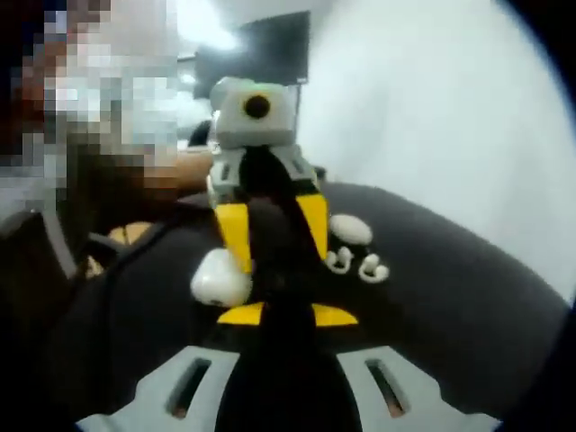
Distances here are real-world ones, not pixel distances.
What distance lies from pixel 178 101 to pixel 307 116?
177.8 centimetres

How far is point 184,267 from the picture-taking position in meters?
0.153

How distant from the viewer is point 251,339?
6.8 cm

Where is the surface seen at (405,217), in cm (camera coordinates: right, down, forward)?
(26.7, 0.1, 38.0)

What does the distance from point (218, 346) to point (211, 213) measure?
26.1 centimetres

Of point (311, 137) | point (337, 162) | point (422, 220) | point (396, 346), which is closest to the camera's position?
point (396, 346)

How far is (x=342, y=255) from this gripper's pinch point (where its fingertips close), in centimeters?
6.6

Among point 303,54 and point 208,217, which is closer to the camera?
point 208,217

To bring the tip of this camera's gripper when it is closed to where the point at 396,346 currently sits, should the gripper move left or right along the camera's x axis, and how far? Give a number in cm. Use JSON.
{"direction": "right", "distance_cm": 5.9}

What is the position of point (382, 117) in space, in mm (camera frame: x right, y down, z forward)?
(425, -456, 712)

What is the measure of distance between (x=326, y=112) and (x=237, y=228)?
146.0 centimetres

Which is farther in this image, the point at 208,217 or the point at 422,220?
the point at 422,220

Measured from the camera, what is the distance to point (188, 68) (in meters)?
1.751

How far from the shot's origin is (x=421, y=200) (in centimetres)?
55.8

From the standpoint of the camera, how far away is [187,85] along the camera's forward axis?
6.095 feet

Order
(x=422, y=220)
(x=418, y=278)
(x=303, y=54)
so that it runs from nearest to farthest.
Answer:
(x=418, y=278) → (x=422, y=220) → (x=303, y=54)

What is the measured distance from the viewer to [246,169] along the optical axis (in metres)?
0.164

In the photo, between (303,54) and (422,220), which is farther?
(303,54)

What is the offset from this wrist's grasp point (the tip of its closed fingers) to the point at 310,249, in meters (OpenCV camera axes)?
(0.001, -0.037, -0.022)

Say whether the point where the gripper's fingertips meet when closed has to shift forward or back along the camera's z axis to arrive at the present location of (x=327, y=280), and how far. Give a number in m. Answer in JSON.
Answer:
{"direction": "forward", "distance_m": 0.032}

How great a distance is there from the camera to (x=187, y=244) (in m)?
0.194

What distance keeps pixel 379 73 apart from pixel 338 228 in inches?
34.84

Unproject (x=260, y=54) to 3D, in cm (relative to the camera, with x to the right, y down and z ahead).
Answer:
(-11.6, -66.0, 55.8)

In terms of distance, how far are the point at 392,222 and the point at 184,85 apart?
2.865 metres

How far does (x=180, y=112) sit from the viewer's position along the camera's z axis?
1971mm

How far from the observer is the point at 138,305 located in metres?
0.097

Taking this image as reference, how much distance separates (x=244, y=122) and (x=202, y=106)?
2642 mm
